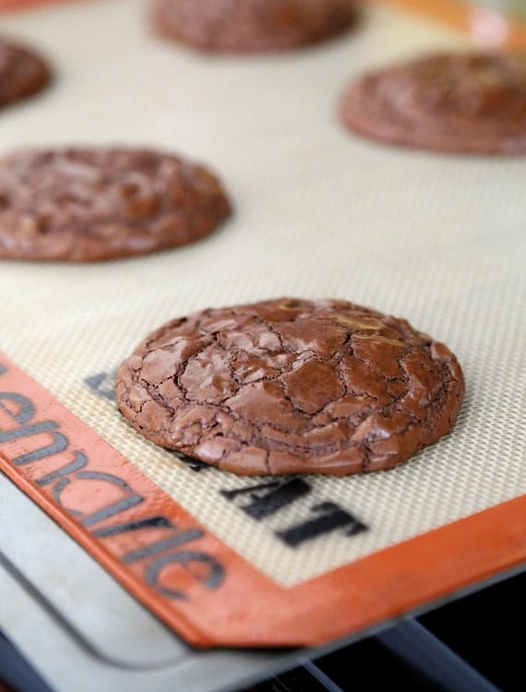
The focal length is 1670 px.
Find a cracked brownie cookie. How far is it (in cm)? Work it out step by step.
Location: (291, 387)
Edge pixels: (116, 384), (462, 392)
Size in the image = √((462 - 116)² + (392 - 384)²) = 346 px
Real size ≈ 8.3 cm
Distance from the camera = focal length · real size / size in the image = 1670 · 8.3 / 346 = 40.1 cm
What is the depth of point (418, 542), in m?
0.364
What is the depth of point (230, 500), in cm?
37.8
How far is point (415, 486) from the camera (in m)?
0.383
